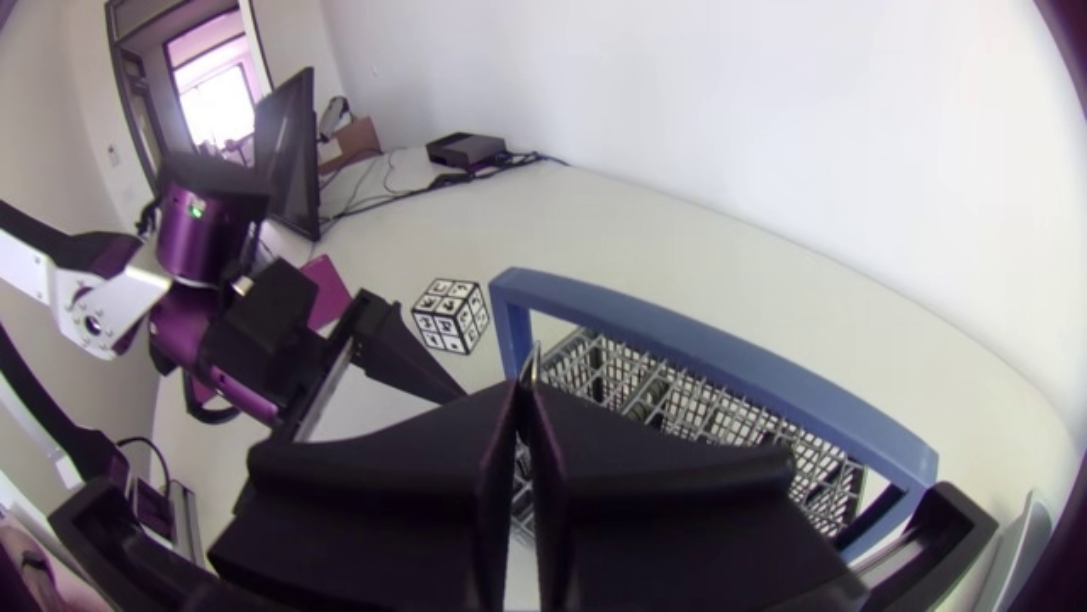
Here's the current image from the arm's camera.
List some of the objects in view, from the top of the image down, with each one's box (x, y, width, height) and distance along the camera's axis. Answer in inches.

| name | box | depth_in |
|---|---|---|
| black computer monitor | [253, 68, 68, 173] | 29.1 |
| cardboard box | [318, 117, 64, 58] | 71.7 |
| small black box | [426, 133, 80, 39] | 34.8 |
| white marker cube | [411, 279, 78, 76] | 15.8 |

